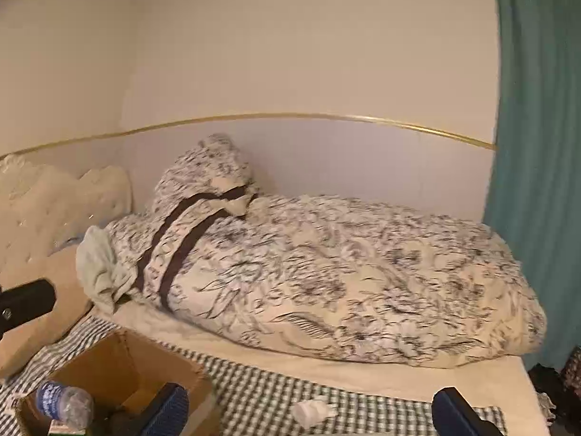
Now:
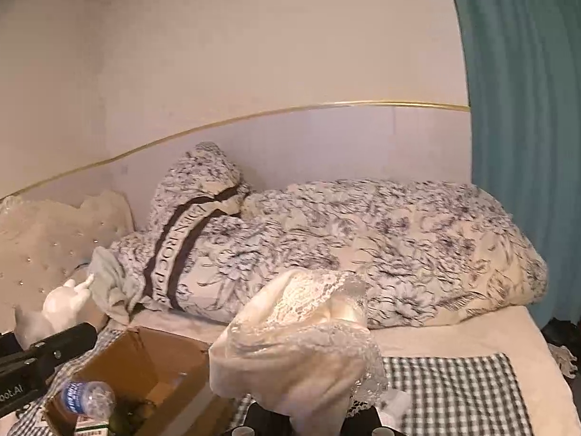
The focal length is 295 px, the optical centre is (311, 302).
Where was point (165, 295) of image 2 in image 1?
[156, 292]
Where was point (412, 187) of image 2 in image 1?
[427, 219]
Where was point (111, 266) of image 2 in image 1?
[103, 249]
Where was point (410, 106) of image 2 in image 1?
[436, 135]
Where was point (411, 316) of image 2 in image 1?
[410, 356]
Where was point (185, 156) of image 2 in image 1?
[198, 145]
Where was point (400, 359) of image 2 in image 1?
[396, 400]
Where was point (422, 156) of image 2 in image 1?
[439, 187]
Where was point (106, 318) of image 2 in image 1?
[90, 304]
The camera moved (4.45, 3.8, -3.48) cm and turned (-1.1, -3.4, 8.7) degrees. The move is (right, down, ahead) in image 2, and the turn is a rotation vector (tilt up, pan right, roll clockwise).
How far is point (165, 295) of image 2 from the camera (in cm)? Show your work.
In image 1: (156, 292)
Lens distortion: too large to triangulate
Estimated depth ≈ 71.3 cm
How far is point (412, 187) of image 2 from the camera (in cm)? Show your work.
In image 1: (427, 219)
Lens distortion: too large to triangulate
Estimated depth ≈ 83.2 cm
